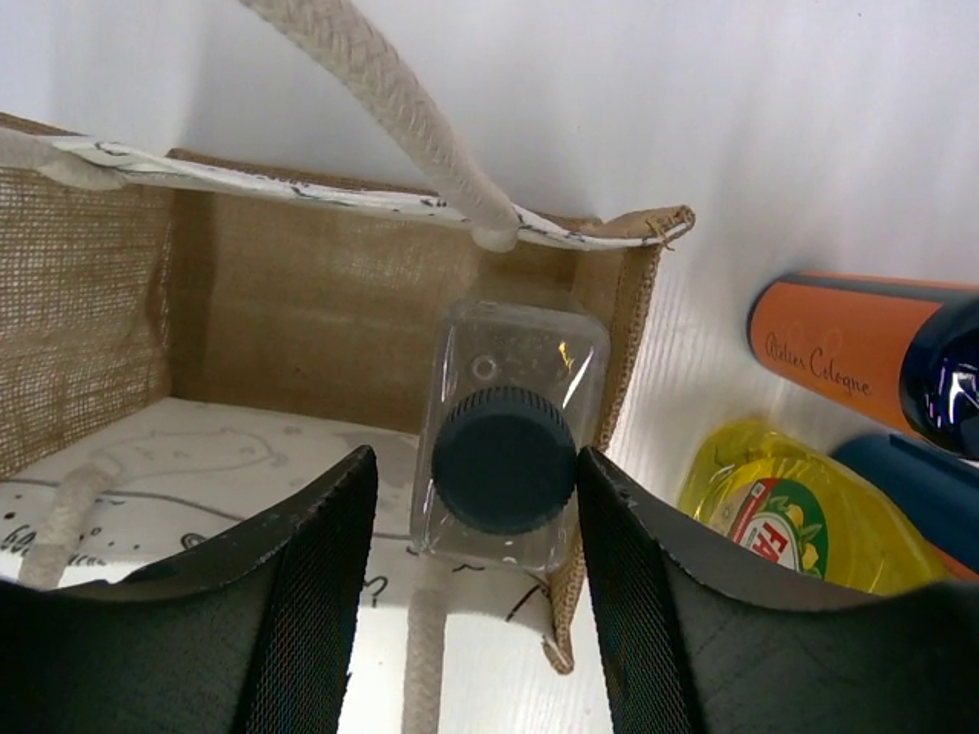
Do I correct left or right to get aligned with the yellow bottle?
Right.
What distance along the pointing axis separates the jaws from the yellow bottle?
42 mm.
